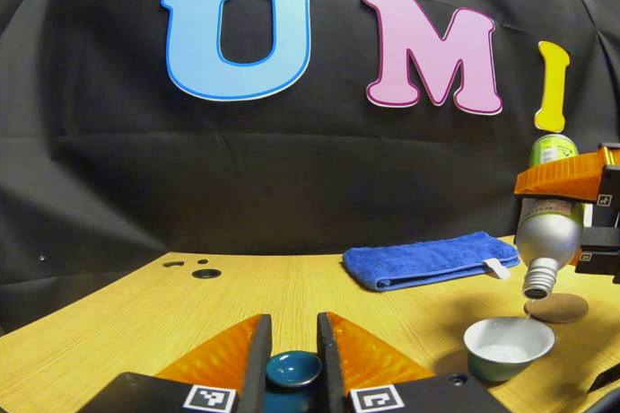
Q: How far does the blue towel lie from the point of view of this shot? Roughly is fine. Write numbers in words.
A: Four hundred fifty-four millimetres
